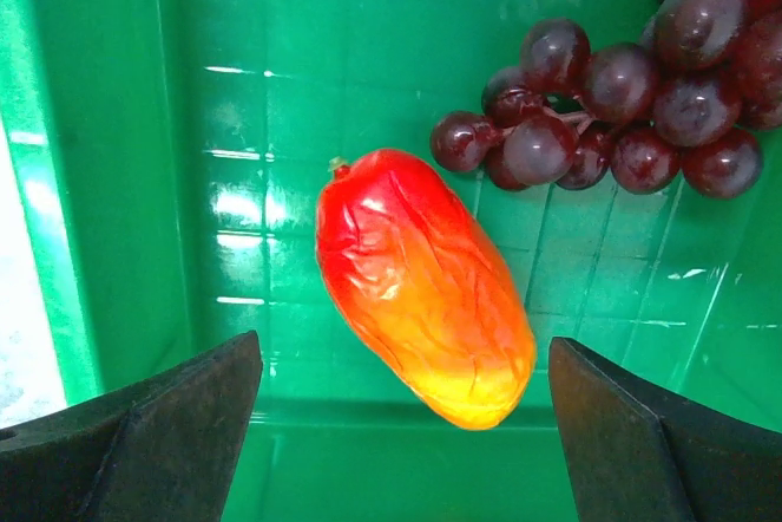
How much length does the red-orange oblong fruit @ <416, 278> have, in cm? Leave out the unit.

9.7

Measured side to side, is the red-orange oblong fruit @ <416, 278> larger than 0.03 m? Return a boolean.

true

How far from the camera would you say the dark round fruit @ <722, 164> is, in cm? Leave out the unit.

14.0

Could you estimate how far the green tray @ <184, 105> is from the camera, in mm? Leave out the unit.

164

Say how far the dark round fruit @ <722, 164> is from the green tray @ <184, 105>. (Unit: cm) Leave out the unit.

16.3

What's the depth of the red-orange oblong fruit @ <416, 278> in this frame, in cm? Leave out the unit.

15.0

